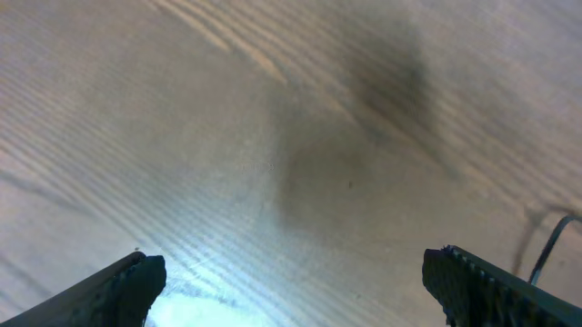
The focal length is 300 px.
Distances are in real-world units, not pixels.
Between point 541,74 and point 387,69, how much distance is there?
0.15 m

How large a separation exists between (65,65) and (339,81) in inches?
9.51

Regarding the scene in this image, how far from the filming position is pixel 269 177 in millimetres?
251

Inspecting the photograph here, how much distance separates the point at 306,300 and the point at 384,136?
0.505 ft

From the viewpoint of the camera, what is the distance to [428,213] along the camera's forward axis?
255mm

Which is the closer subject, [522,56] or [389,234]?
[389,234]

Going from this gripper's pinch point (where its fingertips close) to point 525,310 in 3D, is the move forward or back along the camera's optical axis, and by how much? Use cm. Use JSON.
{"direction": "back", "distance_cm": 3.7}

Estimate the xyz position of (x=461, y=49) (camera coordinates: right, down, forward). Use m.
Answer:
(0.161, -0.110, 0.280)

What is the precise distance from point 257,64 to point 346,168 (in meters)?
0.12

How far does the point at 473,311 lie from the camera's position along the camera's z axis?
0.08 metres

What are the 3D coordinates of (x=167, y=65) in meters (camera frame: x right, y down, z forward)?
(-0.111, -0.087, 0.260)

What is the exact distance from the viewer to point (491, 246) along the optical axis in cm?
25.3

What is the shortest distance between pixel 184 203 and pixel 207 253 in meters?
0.04

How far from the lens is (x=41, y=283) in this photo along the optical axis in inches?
9.00

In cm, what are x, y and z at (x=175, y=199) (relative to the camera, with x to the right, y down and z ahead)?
(-9.7, 2.9, 24.4)

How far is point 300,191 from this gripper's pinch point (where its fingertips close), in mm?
156

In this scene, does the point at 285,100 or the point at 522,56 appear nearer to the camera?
the point at 285,100

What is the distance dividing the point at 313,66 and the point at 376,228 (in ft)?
0.50

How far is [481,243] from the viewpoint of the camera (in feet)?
0.83

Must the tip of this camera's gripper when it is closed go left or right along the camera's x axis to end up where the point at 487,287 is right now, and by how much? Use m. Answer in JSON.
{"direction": "right", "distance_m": 0.047}

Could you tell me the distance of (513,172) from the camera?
0.26 m

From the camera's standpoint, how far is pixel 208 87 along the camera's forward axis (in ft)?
0.85

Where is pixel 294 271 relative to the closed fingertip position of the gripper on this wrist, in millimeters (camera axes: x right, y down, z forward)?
(2, 54, 146)

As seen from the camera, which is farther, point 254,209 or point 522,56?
point 522,56

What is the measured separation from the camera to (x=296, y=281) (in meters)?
0.24
